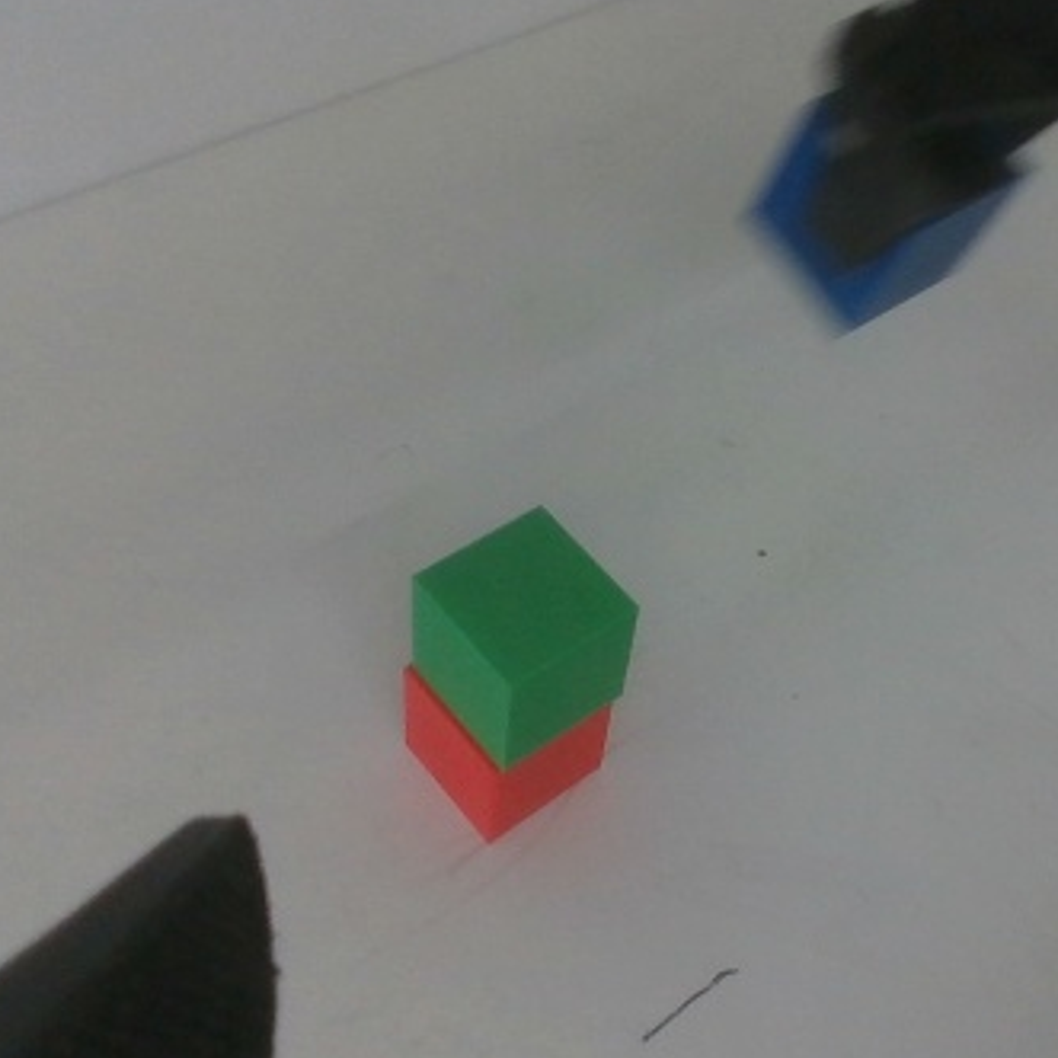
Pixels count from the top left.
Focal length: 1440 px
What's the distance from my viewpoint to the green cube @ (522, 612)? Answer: The green cube @ (522, 612) lies at roughly 43.9 centimetres from the camera.
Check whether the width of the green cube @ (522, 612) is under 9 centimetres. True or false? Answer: True.
